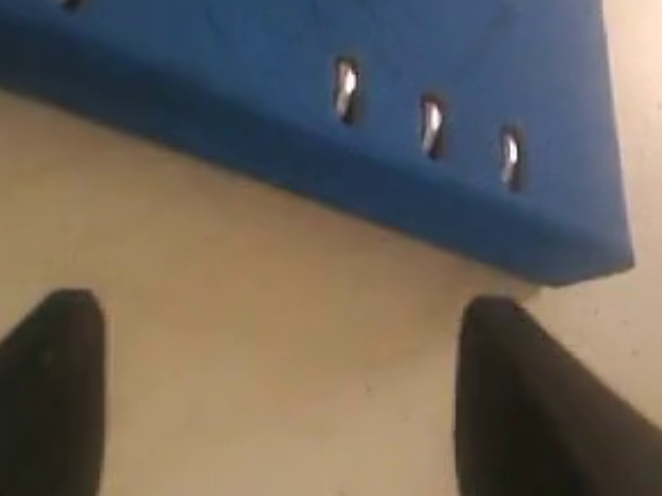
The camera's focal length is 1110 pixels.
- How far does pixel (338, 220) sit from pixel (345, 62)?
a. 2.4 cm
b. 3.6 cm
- b
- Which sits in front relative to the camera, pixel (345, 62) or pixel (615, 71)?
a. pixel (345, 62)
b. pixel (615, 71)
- a
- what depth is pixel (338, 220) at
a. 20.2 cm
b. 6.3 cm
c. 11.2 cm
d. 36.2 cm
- a
